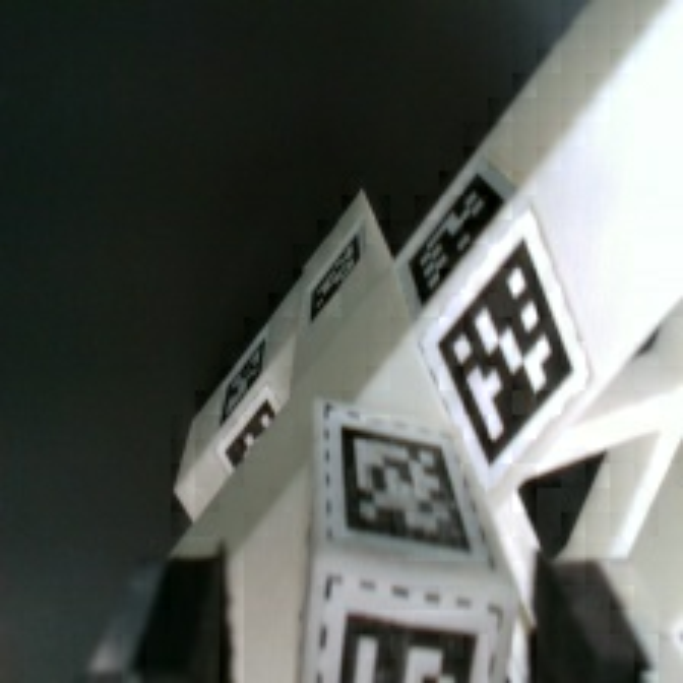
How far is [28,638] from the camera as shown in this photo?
8.82 inches

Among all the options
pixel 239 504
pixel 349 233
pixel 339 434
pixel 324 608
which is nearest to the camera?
pixel 324 608

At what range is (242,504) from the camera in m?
0.108

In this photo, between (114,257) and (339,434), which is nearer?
(339,434)

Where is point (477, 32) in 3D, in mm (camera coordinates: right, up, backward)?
(49, 64, -180)

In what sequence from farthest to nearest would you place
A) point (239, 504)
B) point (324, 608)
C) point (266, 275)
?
point (266, 275) → point (239, 504) → point (324, 608)

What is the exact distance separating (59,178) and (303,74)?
0.095 meters

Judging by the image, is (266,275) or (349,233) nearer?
(349,233)

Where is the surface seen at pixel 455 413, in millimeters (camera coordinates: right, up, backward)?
(22, -9, -97)

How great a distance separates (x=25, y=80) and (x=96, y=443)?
8.5 centimetres

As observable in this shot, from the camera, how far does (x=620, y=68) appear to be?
0.086m

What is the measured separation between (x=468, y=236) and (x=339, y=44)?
0.099m

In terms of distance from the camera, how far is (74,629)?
0.735 feet

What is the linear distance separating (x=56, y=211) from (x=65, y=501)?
0.239 ft

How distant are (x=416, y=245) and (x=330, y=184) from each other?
0.079 metres

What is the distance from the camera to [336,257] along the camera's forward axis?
16.8cm

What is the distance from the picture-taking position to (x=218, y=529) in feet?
0.361

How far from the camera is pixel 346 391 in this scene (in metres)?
0.102

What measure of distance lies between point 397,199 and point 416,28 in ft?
0.118

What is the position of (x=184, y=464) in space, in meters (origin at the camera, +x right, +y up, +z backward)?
(-0.063, -0.028, -0.188)

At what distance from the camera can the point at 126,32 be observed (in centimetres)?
17.4

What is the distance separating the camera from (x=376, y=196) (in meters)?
0.190

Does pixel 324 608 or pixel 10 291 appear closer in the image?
pixel 324 608
